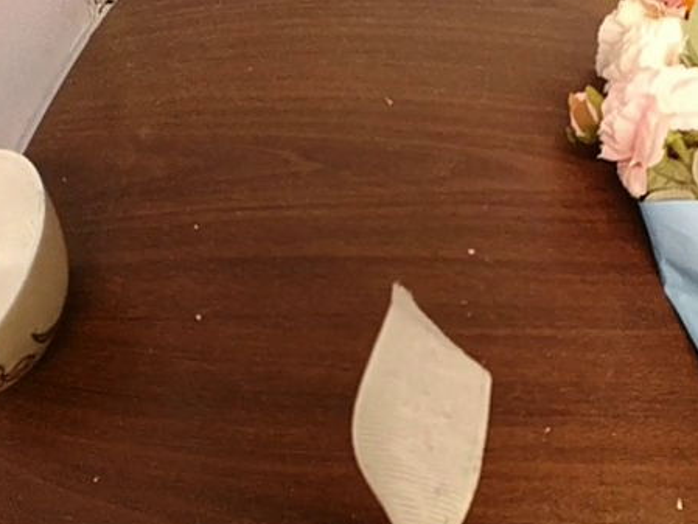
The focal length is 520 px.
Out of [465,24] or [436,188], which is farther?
[465,24]

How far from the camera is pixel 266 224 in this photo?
25.6cm

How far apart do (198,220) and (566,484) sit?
0.695ft

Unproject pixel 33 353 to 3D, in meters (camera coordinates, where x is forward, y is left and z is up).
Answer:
(0.193, 0.134, -0.035)

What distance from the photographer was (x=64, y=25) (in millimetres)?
389

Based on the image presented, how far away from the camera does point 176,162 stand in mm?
281

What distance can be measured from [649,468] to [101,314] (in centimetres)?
26.0

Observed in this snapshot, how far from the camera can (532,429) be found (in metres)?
0.199

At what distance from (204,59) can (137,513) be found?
10.86 inches

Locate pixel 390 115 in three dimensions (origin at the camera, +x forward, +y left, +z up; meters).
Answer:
(0.292, -0.023, 0.084)

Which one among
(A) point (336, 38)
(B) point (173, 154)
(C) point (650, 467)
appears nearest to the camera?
(C) point (650, 467)

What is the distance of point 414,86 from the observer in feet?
1.003

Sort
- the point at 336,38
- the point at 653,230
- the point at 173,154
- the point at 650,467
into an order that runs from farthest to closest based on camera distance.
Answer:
the point at 336,38
the point at 173,154
the point at 653,230
the point at 650,467

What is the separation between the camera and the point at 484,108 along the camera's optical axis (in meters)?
0.295

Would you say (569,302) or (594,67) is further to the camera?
(594,67)

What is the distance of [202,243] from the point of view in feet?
0.827

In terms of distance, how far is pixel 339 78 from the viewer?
311 mm

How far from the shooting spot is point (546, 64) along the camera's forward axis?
12.58 inches

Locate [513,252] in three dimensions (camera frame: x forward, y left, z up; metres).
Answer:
(0.243, -0.079, 0.005)

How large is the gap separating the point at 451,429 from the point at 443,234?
169 mm

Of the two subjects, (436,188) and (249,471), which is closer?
(249,471)

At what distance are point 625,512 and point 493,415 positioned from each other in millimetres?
72

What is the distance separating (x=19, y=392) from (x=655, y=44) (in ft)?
1.208
